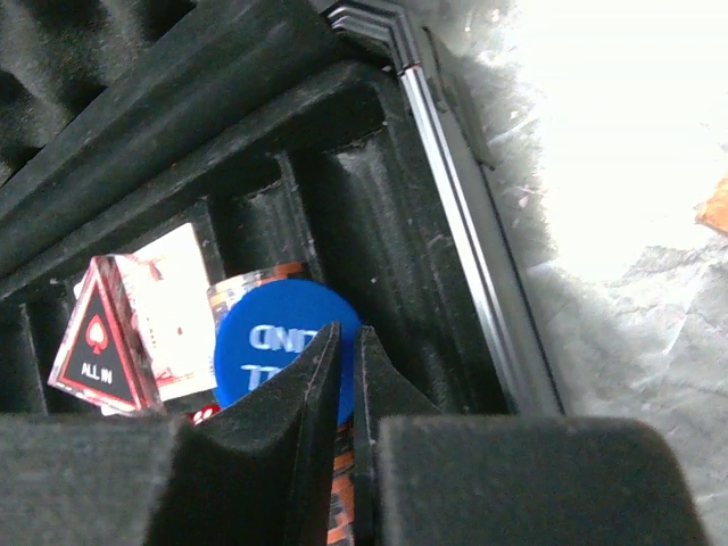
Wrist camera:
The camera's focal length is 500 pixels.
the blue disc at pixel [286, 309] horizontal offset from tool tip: Left 18 mm
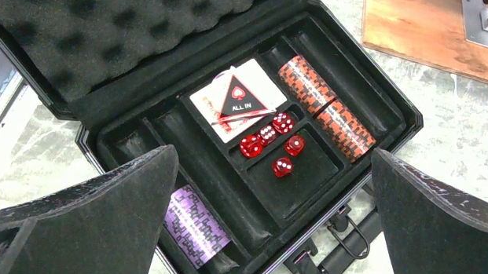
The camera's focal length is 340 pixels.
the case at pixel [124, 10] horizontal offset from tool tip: Left 145 mm
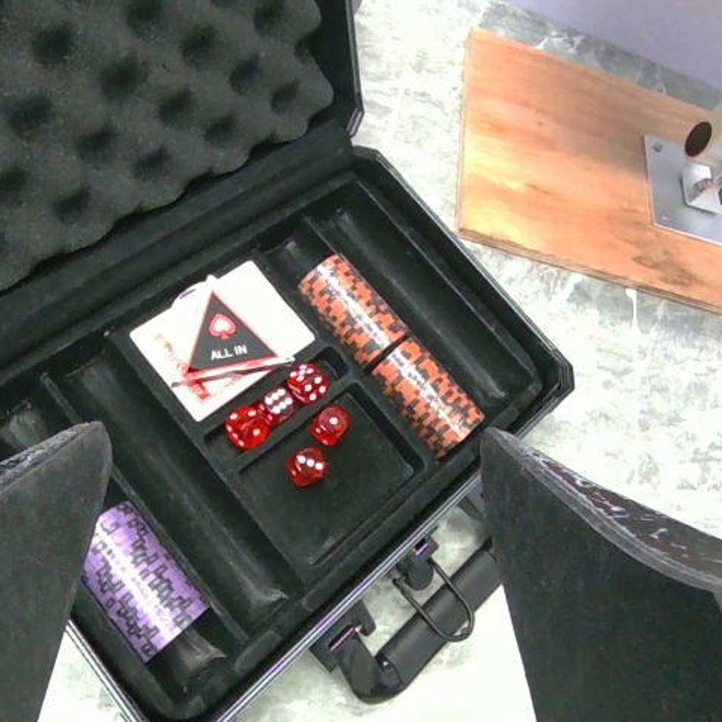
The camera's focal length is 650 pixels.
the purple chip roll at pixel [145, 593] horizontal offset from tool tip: Left 76 mm
